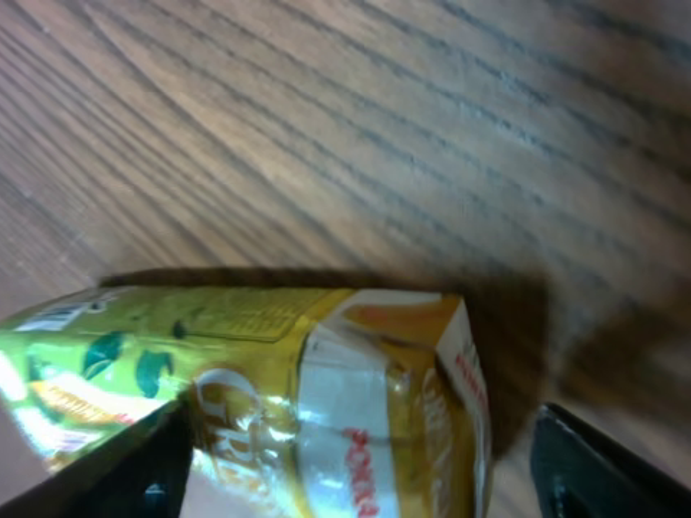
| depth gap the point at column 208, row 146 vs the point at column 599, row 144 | 4.1 centimeters |
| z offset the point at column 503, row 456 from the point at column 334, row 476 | 3.0 centimeters |
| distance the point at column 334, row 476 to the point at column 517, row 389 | 4.8 centimeters |
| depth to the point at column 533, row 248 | 9.4 centimeters |
